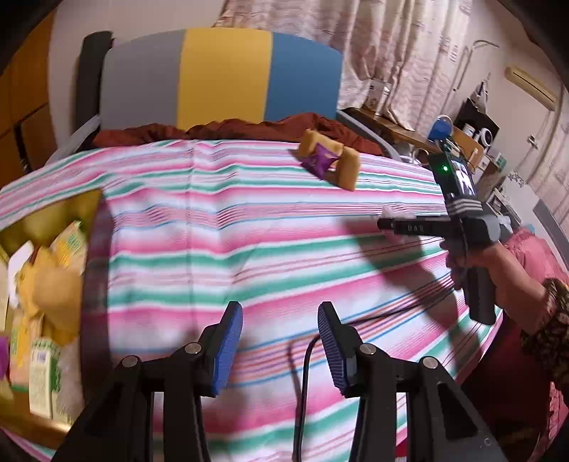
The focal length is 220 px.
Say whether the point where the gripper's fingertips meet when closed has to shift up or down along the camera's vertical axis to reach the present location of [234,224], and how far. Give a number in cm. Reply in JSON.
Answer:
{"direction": "up", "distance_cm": 6.3}

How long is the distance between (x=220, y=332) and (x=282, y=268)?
0.140 metres

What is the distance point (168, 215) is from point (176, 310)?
0.391ft

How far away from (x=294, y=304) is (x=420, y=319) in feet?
0.519

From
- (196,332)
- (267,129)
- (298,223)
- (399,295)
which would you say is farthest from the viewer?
(267,129)

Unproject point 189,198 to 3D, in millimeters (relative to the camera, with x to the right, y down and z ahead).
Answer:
(-119, -66, 267)

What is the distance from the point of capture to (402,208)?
1.247ft

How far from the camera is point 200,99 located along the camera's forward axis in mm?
691

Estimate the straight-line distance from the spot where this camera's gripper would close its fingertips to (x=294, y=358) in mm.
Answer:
68

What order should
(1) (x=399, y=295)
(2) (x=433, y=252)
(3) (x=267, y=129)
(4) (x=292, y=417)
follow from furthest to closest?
(3) (x=267, y=129), (2) (x=433, y=252), (1) (x=399, y=295), (4) (x=292, y=417)

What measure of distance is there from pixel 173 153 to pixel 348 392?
1.382 feet

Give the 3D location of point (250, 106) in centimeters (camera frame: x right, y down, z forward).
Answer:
(-12.5, -59.9, 78.0)

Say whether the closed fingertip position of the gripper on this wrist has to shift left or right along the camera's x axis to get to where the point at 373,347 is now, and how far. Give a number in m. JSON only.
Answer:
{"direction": "right", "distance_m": 0.038}

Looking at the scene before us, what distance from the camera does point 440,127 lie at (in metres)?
1.322

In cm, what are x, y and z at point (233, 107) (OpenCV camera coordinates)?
(-19.1, -58.6, 76.2)

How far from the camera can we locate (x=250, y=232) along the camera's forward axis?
0.250 m

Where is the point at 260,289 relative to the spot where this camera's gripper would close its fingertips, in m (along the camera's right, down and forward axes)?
(-0.018, 0.004, 0.074)

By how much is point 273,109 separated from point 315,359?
0.959 m

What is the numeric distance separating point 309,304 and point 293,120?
0.573m

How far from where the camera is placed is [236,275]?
0.214 meters

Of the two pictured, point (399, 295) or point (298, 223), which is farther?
point (298, 223)

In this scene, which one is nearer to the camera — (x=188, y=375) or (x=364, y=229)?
(x=188, y=375)

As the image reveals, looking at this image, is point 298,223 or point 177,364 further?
point 298,223

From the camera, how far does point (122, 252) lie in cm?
19.3

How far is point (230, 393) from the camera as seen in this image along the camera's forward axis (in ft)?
0.455

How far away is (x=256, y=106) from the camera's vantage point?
2.585 feet

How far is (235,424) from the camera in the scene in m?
0.122
